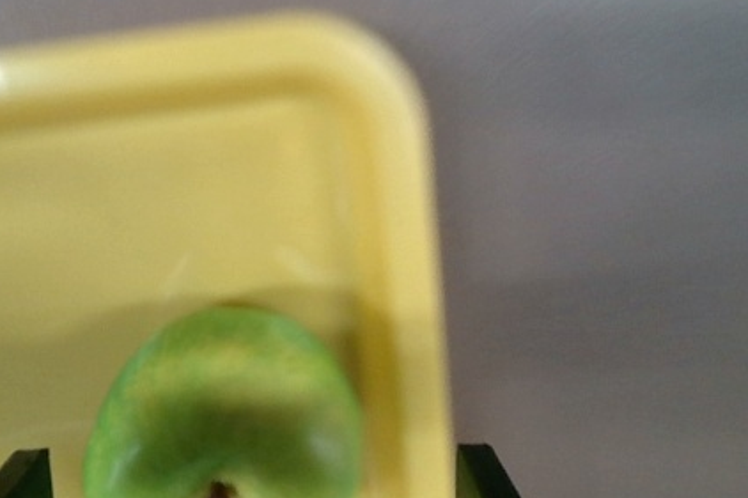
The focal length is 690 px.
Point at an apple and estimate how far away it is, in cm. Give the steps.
Position in the image: (222, 465)
Edge pixels: (86, 450), (361, 459)
Apparent size = √((361 − 86)² + (459 − 450)²) = 275 px
Real size ≈ 7.8 cm
Distance from the camera = focal length × real size ÷ apparent size = 690 × 7.8 ÷ 275 = 19.6 cm
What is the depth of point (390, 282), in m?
0.204
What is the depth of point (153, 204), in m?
0.224
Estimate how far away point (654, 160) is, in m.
0.226
